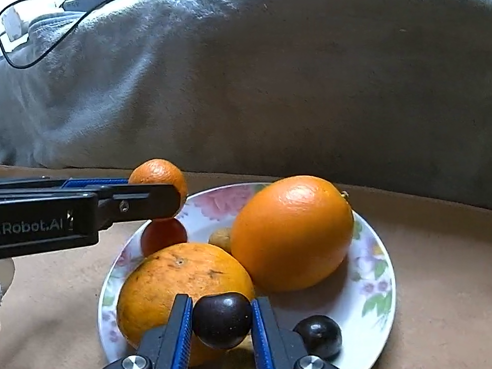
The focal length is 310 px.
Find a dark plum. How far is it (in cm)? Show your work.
Pixel: (221, 319)
Opposite edges: (223, 293), (223, 350)
Size in the image = 350 - 293 = 57 px
Actual size: about 2.2 cm
Depth = focal length * actual size / size in the image = 310 * 2.2 / 57 = 12.0 cm
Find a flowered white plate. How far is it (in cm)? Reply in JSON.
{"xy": [375, 307], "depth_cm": 14.7}
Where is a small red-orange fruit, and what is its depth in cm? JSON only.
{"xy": [162, 234], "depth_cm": 19.5}
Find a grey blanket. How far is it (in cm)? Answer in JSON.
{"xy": [316, 76], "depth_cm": 18.4}
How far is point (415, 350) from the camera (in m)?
0.142
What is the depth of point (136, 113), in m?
0.248
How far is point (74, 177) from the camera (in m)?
0.356
